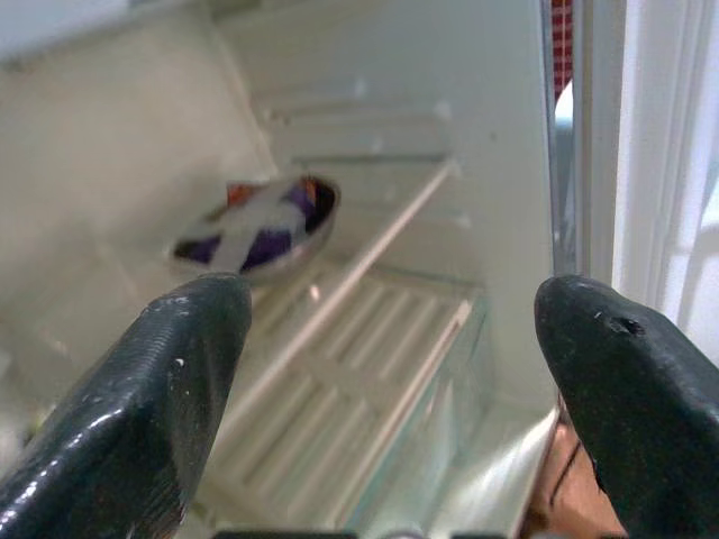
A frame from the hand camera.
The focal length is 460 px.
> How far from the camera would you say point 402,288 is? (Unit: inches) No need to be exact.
about 22 in
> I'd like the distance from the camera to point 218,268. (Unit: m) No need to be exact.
about 0.36 m
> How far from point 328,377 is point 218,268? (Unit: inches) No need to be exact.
about 7 in
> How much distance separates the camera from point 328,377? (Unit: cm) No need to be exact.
about 49 cm
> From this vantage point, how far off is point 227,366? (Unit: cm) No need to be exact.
about 9 cm
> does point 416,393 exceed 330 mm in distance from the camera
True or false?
true
